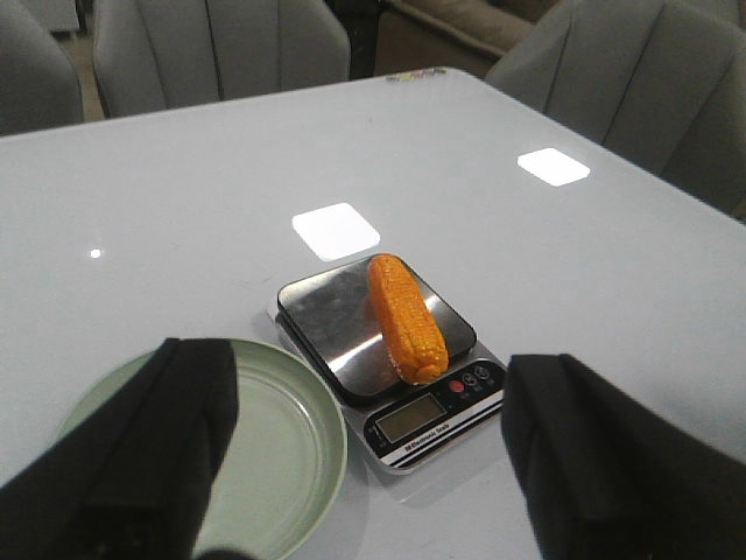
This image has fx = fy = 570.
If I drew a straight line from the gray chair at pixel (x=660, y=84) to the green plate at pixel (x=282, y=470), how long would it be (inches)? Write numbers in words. Forty inches
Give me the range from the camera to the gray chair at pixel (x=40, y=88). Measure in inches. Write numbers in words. Thirty-five inches
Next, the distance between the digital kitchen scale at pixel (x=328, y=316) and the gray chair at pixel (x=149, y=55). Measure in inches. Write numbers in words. Thirty inches
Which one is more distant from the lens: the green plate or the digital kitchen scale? The digital kitchen scale
